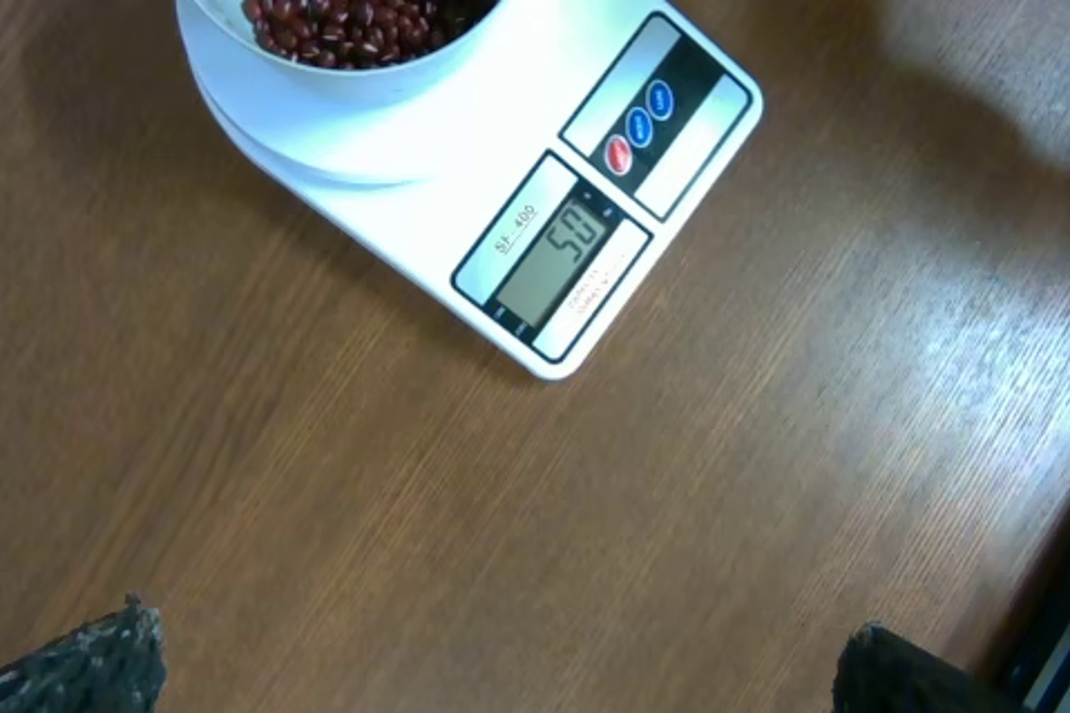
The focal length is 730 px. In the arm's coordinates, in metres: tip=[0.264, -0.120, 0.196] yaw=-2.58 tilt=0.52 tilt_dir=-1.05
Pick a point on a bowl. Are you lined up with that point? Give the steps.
Bowl: at (383, 86)
Going straight down, the gripper lands at: (495, 514)
Error right in the picture ≈ -0.039 m
Error up in the picture ≈ 0.149 m
Picture right, in the arm's axes = (cos(yaw), sin(yaw)) = (cos(-2.58), sin(-2.58)) = (-0.846, -0.533)
Picture up, in the arm's axes = (-sin(yaw), cos(yaw)) = (0.533, -0.846)
Move = error right * picture right + error up * picture up = -0.039 * (-0.846, -0.533) + 0.149 * (0.533, -0.846) = (0.112, -0.105) m
Target = tip + move = (0.264, -0.120) + (0.112, -0.105) = (0.376, -0.225) m
Length of the move = sqrt(0.112^2 + (-0.105)^2) = 0.154 m
Lined up (within 0.02 m)? 0.154 >= 0.02, so no
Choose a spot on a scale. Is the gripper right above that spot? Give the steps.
Scale: at (517, 182)
Going straight down, the gripper lands at: (495, 514)
Error right in the picture ≈ 0.007 m
Error up in the picture ≈ 0.134 m
Picture right, in the arm's axes = (cos(yaw), sin(yaw)) = (cos(-2.58), sin(-2.58)) = (-0.846, -0.533)
Picture up, in the arm's axes = (-sin(yaw), cos(yaw)) = (0.533, -0.846)
Move = error right * picture right + error up * picture up = 0.007 * (-0.846, -0.533) + 0.134 * (0.533, -0.846) = (0.066, -0.117) m
Target = tip + move = (0.264, -0.120) + (0.066, -0.117) = (0.330, -0.237) m
Length of the move = sqrt(0.066^2 + (-0.117)^2) = 0.134 m
Lined up (within 0.02 m)? 0.134 >= 0.02, so no
